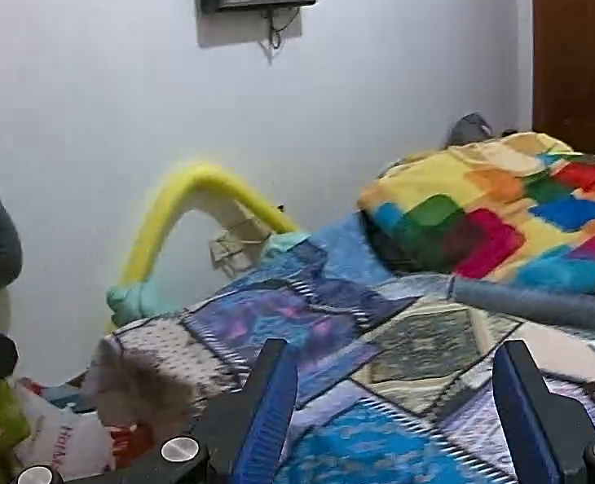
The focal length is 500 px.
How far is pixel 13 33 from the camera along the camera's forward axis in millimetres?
968

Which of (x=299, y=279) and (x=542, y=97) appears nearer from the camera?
(x=299, y=279)

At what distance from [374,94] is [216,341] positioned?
146.8 centimetres

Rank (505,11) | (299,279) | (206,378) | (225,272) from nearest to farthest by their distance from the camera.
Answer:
(206,378) < (299,279) < (225,272) < (505,11)

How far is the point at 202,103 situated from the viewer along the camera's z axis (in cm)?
138.7

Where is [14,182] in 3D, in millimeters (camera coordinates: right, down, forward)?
(-689, -135, 1070)

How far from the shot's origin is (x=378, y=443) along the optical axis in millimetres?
505

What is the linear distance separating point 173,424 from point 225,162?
984mm

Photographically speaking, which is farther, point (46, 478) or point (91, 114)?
point (91, 114)

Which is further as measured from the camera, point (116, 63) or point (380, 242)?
point (116, 63)

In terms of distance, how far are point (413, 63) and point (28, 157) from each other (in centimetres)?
157.3

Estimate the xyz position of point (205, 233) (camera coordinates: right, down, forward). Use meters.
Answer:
(-0.276, -0.025, 1.498)

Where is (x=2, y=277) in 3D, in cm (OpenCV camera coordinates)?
(-66.9, 8.1, 98.9)

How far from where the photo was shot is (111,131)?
48.00 inches

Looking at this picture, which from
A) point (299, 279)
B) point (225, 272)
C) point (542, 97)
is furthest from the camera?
point (542, 97)

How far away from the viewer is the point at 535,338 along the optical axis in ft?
2.006

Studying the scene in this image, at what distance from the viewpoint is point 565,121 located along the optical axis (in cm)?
265.6

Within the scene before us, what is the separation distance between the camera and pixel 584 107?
2.526 m

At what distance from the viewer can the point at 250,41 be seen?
1.435 m

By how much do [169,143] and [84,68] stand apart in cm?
33.0

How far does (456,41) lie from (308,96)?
1.011 m

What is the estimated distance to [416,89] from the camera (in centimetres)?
206.2

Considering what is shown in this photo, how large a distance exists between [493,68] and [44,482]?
112.32 inches
